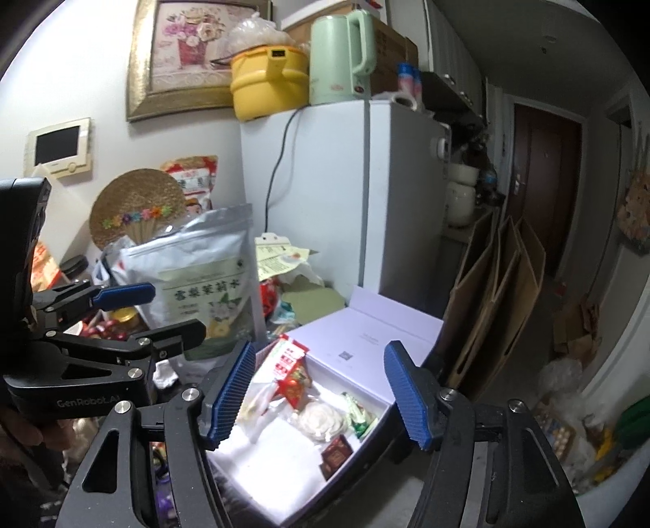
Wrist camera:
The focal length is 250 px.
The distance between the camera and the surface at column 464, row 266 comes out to 49.7 centimetres.
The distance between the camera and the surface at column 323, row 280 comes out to 65.0 centimetres.
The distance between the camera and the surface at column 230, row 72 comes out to 56.3 centimetres.
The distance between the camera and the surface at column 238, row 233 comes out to 32.7 centimetres.
